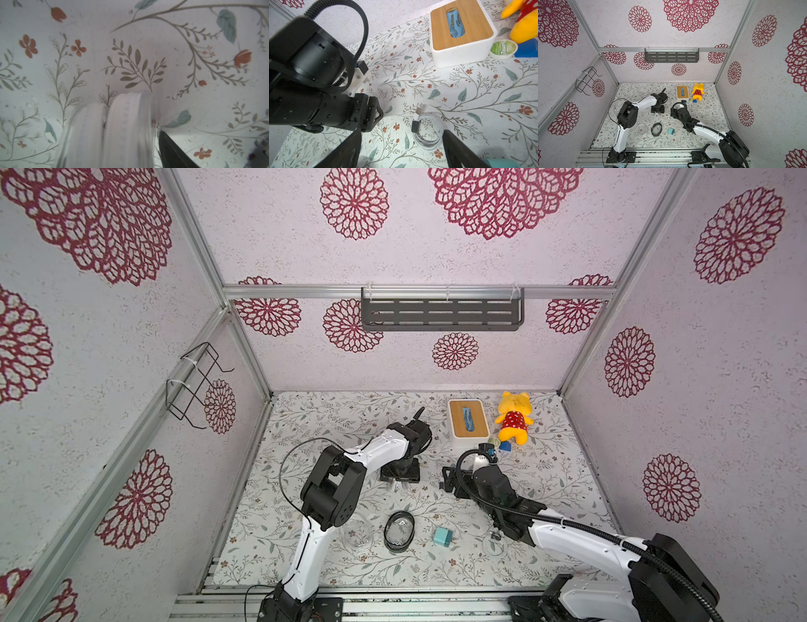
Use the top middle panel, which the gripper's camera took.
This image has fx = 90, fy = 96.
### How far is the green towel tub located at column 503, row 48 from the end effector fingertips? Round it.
About 28 cm from the green towel tub located at column 503, row 48.

